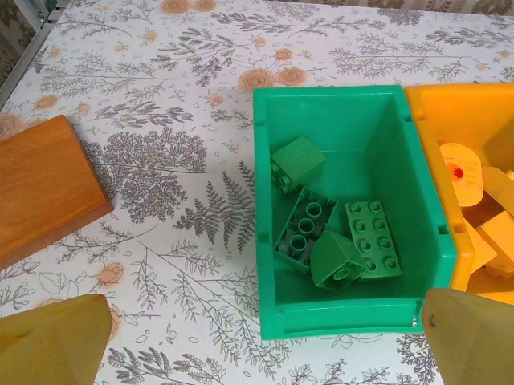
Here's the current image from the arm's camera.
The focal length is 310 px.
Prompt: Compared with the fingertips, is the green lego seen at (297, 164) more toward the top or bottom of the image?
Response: The green lego seen at (297, 164) is nearer the top of the image than the fingertips.

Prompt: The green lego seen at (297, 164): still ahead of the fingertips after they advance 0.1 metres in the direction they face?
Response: Yep.

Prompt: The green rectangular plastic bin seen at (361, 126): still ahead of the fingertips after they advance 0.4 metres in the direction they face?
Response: Nope.

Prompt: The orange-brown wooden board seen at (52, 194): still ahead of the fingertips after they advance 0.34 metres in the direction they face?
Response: Nope.

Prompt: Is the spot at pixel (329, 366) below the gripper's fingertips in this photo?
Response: Yep.

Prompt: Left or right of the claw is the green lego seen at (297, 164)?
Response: Should be right.

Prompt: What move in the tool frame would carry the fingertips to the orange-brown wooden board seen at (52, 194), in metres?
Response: Go 0.187 metres to the left, 0.050 metres down and 0.177 metres forward.

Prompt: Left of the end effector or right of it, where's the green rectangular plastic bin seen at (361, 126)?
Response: Right, judging by the image.

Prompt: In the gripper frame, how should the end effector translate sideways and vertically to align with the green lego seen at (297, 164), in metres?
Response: The sideways and vertical offset from the gripper's axis to the green lego seen at (297, 164) is 0.030 metres to the right and 0.023 metres down.

